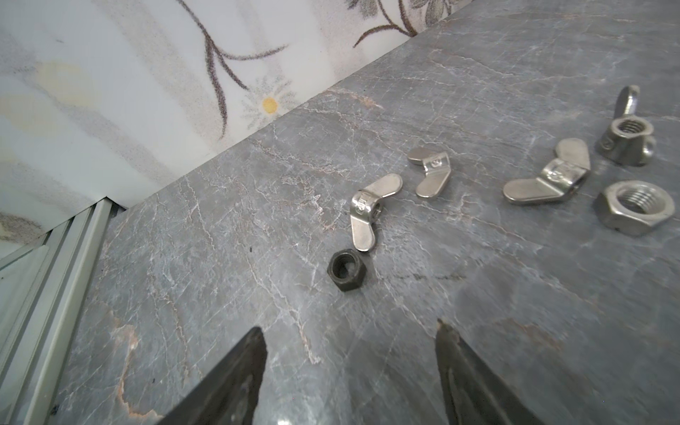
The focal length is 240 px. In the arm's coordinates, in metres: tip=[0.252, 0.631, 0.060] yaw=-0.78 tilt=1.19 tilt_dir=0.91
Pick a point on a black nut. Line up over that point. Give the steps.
Black nut: at (345, 266)
Where the gripper would land: (370, 360)
Gap right in the image ≈ -0.012 m
Gap up in the image ≈ 0.049 m
Image right, in the arm's axes = (cos(yaw), sin(yaw)) = (cos(-0.78), sin(-0.78)) = (0.711, -0.703)
Image up, in the arm's axes = (-sin(yaw), cos(yaw)) = (0.703, 0.711)
Move = gap right × image right + gap up × image up = -0.012 × (0.711, -0.703) + 0.049 × (0.703, 0.711) = (0.026, 0.043) m
Goal = tip + move = (0.252, 0.631) + (0.026, 0.043) = (0.278, 0.674) m
Distance to move = √(0.026² + 0.043²) = 0.050 m
Lined up to begin with (within 0.02 m)? 0.050 ≥ 0.02, so no
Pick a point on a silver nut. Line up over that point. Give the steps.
Silver nut: at (634, 205)
Where the gripper would land: (370, 360)
Gap right in the image ≈ 0.143 m
Gap up in the image ≈ 0.053 m
Image right, in the arm's axes = (cos(yaw), sin(yaw)) = (cos(-0.78), sin(-0.78)) = (0.711, -0.703)
Image up, in the arm's axes = (-sin(yaw), cos(yaw)) = (0.703, 0.711)
Move = gap right × image right + gap up × image up = 0.143 × (0.711, -0.703) + 0.053 × (0.703, 0.711) = (0.139, -0.063) m
Goal = tip + move = (0.252, 0.631) + (0.139, -0.063) = (0.391, 0.568) m
Distance to move = √(0.139² + (-0.063)²) = 0.153 m
Lined up to begin with (within 0.02 m)? 0.153 ≥ 0.02, so no
